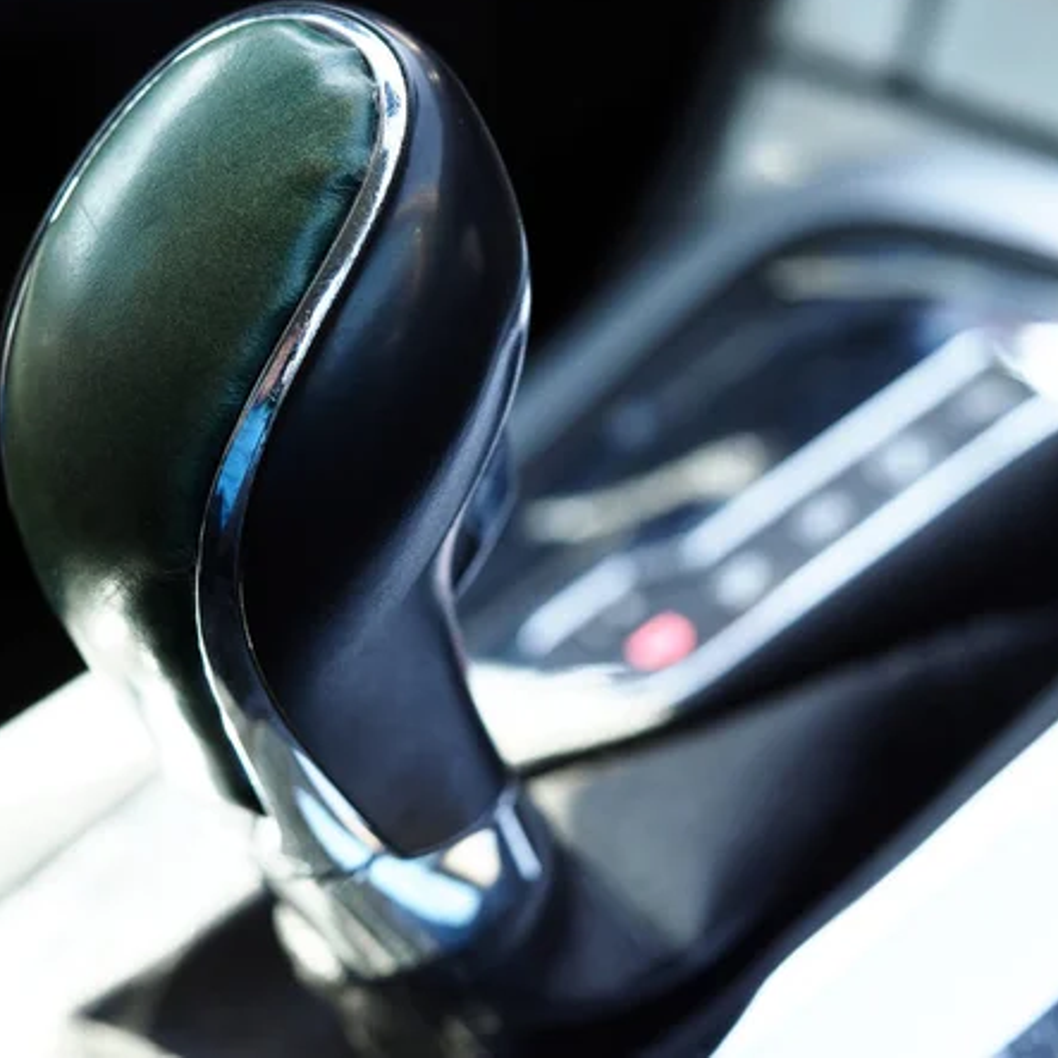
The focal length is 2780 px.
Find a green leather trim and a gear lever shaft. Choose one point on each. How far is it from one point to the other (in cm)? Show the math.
Green leather trim: pixel (173, 328), depth ~ 32.2 cm
Gear lever shaft: pixel (287, 450), depth ~ 31.9 cm
Difference across the image ~ 2.0 cm
Depth difference = 32.2 - 31.9 = 0.3 cm
Straight-line distance = sqrt(difference across the image**2 + depth difference**2) = sqrt(2.0**2 + 0.3**2) = 2.0 cm
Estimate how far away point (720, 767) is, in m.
0.433
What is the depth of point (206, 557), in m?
0.325
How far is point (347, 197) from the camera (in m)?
0.321
